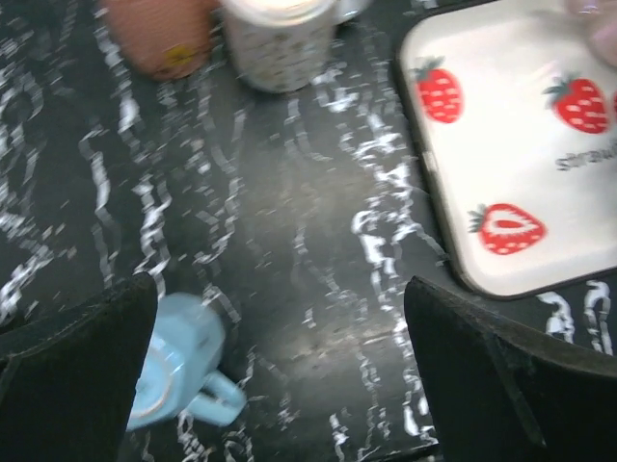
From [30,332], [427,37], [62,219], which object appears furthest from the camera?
[427,37]

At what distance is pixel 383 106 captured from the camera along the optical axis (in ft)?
1.260

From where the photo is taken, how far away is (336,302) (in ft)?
1.218

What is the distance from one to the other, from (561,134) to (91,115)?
428mm

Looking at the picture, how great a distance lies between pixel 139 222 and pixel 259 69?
16.8 centimetres

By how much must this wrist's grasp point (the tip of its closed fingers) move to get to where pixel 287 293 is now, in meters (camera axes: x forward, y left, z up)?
(0.220, 0.008, -0.036)

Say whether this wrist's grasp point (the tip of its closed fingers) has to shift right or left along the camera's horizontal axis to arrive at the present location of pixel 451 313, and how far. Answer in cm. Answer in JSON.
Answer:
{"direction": "right", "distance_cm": 4.8}

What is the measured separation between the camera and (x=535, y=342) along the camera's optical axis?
0.297 ft

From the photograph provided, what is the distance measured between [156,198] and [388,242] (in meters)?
0.210

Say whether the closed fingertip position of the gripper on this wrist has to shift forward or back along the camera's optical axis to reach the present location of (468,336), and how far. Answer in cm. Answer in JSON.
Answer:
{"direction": "back", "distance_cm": 4.9}

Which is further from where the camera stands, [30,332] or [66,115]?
[66,115]

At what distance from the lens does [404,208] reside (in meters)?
0.380

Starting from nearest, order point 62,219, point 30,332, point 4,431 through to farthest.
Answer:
point 4,431 → point 30,332 → point 62,219

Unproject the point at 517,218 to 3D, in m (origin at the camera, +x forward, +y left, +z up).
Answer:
(0.383, -0.187, 0.011)

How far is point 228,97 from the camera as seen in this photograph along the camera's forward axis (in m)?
0.374

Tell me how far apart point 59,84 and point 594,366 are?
16.88 inches

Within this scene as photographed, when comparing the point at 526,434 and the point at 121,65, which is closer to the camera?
the point at 526,434

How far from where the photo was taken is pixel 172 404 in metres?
0.252

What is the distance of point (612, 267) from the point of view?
385 mm

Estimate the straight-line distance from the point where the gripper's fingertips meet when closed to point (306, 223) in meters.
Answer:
0.226

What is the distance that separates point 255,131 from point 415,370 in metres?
0.256

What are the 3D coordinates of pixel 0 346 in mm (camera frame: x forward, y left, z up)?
(80, 62, -23)

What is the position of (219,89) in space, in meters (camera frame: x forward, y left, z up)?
(0.374, 0.081, 0.129)

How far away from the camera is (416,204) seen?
1.250 feet

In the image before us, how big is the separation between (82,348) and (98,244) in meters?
0.298

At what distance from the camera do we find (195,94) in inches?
14.64
